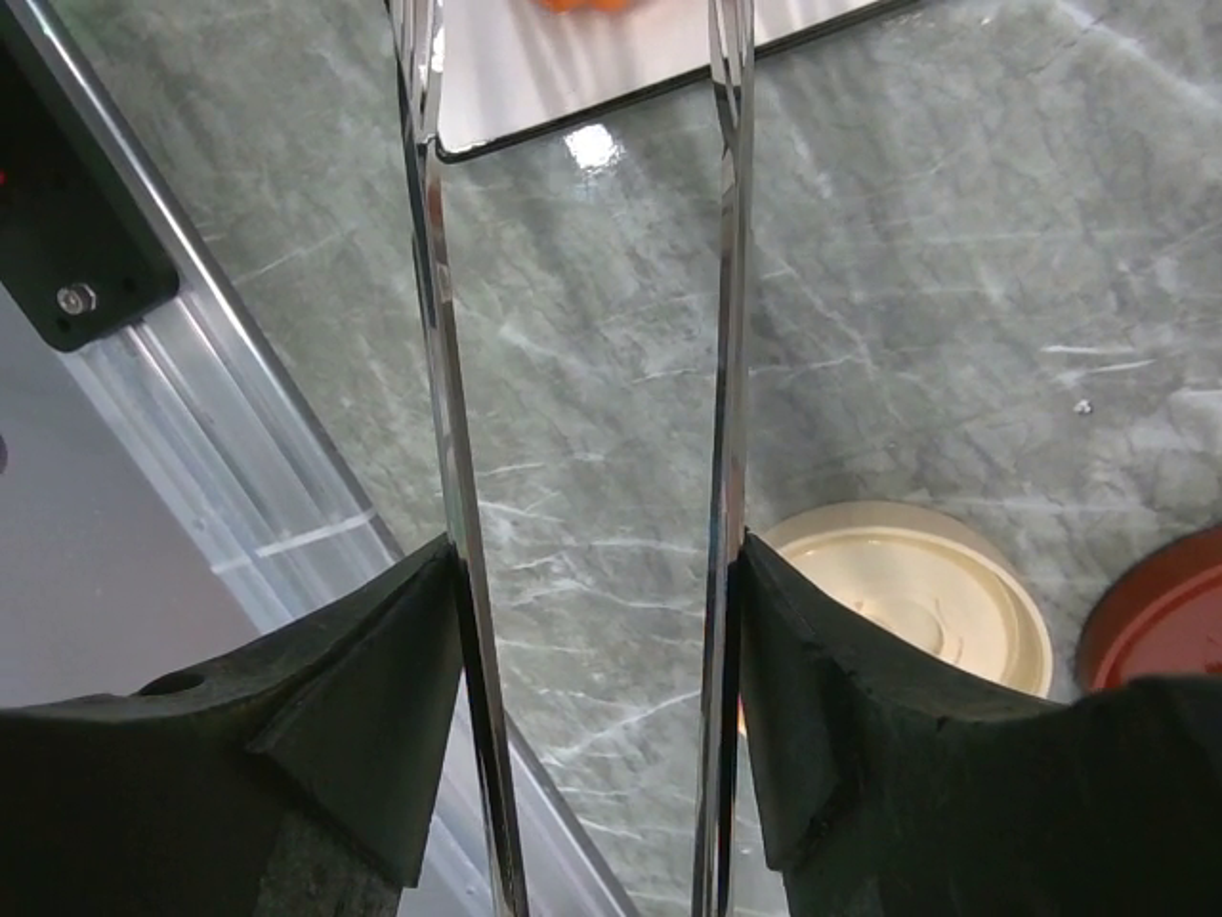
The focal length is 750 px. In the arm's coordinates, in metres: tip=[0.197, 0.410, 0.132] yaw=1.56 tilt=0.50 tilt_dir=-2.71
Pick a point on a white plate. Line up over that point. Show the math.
White plate: pixel (527, 67)
Going straight down, the gripper lands at: (692, 367)
Offset right in the picture: about -0.045 m
Offset up in the picture: about 0.091 m
Picture right, in the arm's axes = (cos(yaw), sin(yaw)) = (cos(1.56), sin(1.56)) = (0.011, 1.000)
Picture up, in the arm's axes = (-sin(yaw), cos(yaw)) = (-1.000, 0.011)
Move = offset right * picture right + offset up * picture up = -0.045 * (0.011, 1.000) + 0.091 * (-1.000, 0.011) = (-0.091, -0.044) m
New position = tip + move = (0.197, 0.410) + (-0.091, -0.044) = (0.106, 0.366) m
Distance to move = sqrt((-0.091)^2 + (-0.044)^2) = 0.101 m
Lined up before moving (within 0.02 m)? 0.101 >= 0.02, so no
